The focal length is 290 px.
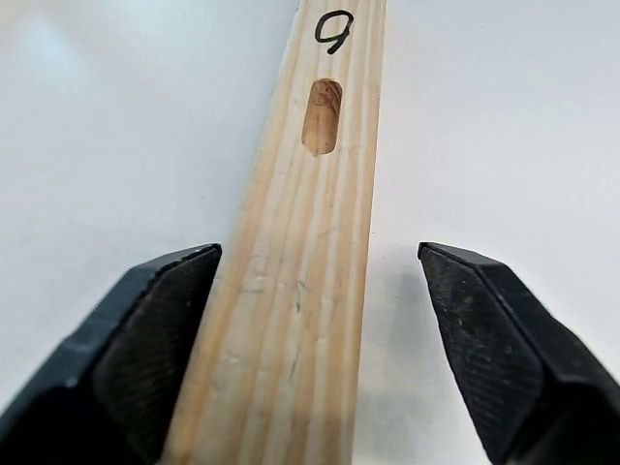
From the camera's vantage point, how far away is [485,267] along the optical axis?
69 mm

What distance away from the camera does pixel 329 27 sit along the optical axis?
0.119 metres

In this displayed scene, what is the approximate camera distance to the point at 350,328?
7.3cm

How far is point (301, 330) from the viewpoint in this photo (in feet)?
0.231

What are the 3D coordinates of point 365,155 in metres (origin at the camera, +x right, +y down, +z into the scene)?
(0.016, -0.029, 0.095)

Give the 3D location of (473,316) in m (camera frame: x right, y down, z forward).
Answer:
(0.038, 0.017, 0.070)

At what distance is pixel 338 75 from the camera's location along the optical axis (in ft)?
0.357

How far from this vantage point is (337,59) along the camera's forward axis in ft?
0.367

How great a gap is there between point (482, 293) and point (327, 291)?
0.117ft

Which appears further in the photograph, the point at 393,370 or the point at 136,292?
the point at 393,370

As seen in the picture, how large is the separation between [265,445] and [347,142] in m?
0.086

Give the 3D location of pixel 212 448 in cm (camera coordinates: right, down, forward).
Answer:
(-2.1, 4.2, 6.0)

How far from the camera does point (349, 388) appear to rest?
0.224 ft

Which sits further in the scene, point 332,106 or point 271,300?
point 332,106

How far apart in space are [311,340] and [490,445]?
0.147 feet

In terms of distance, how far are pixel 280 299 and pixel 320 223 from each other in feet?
0.084

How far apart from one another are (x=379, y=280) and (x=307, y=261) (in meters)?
0.034

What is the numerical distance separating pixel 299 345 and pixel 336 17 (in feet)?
0.424

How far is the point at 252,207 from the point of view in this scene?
0.086m

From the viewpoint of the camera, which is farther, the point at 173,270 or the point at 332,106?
the point at 332,106

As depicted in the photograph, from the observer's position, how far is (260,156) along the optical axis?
0.093 m
